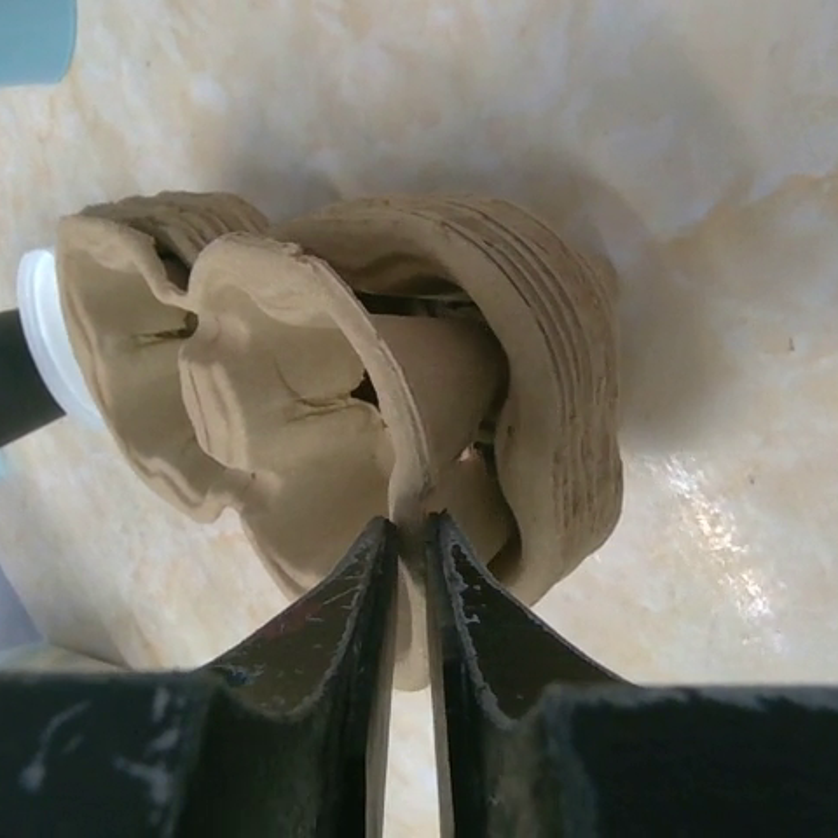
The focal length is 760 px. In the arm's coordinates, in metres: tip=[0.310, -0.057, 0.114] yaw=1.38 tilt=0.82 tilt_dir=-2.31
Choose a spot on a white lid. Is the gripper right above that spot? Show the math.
White lid: pixel (42, 322)
Going straight down, the gripper lands at: (496, 476)
Gap right in the picture ≈ -0.313 m
Gap up in the picture ≈ -0.047 m (as if seen from straight overhead; perspective puts the point's pixel above the landing spot)
Picture right, in the arm's axes = (cos(yaw), sin(yaw)) = (cos(1.38), sin(1.38)) = (0.190, 0.982)
Picture up, in the arm's axes = (-sin(yaw), cos(yaw)) = (-0.982, 0.190)
Move = gap right * picture right + gap up * picture up = -0.313 * (0.190, 0.982) + (-0.047) * (-0.982, 0.190) = (-0.013, -0.316) m
New position = tip + move = (0.310, -0.057) + (-0.013, -0.316) = (0.297, -0.373) m
Distance to move = sqrt((-0.013)^2 + (-0.316)^2) = 0.316 m
Lined up (within 0.02 m)? 0.316 >= 0.02, so no
